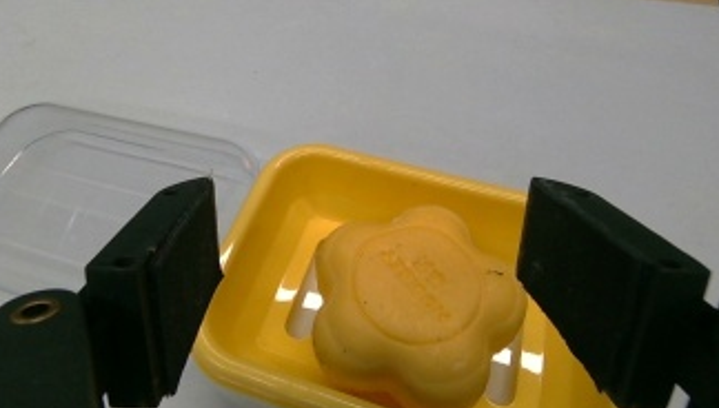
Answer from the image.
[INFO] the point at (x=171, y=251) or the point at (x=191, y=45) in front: The point at (x=171, y=251).
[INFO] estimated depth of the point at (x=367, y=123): 24.1 cm.
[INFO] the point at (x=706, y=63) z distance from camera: 27.0 cm.
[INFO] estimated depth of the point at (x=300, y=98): 25.0 cm.
